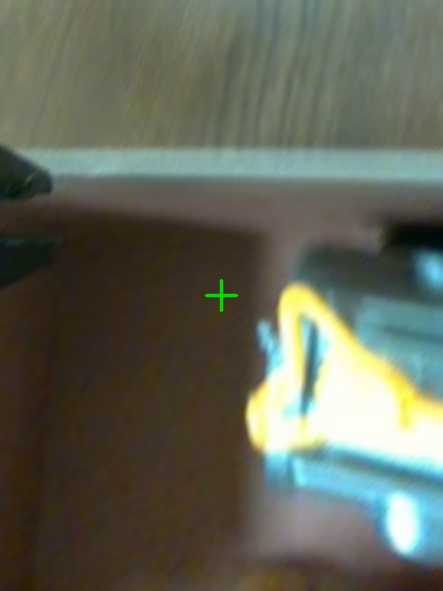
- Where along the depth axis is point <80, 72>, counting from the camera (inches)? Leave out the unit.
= 7.8
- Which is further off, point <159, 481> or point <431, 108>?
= point <159, 481>
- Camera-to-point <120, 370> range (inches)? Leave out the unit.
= 7.6
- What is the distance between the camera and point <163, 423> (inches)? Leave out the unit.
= 7.4
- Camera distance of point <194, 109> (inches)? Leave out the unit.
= 7.3
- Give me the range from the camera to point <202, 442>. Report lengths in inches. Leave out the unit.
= 7.3
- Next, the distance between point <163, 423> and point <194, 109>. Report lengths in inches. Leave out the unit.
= 3.8
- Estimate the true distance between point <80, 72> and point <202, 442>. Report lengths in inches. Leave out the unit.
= 5.0
